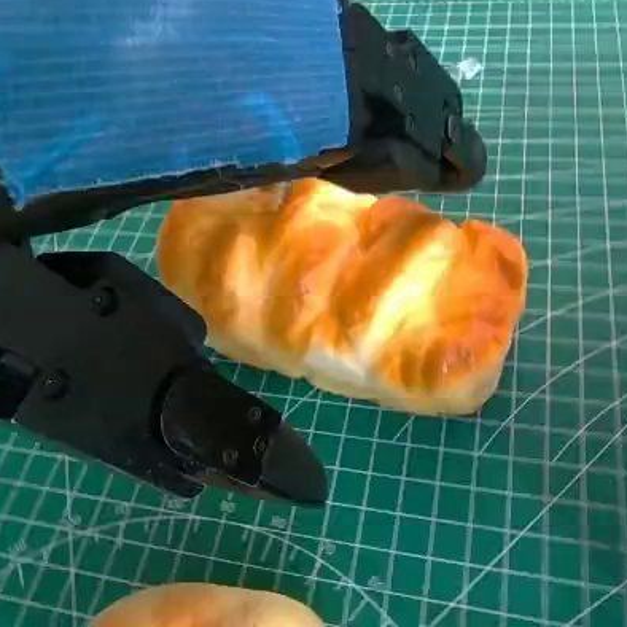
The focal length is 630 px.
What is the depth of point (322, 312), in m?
0.170
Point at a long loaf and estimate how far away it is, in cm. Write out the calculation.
Location: (352, 292)
Endpoints: (159, 229), (513, 340)
Size in pixels = sqrt((513 - 159)^2 + (340 - 229)^2) = 371 px
Real size ≈ 10.9 cm
Depth = focal length * real size / size in pixels = 630 * 10.9 / 371 = 18.5 cm
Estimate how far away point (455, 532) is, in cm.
16.9
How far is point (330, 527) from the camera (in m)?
0.174
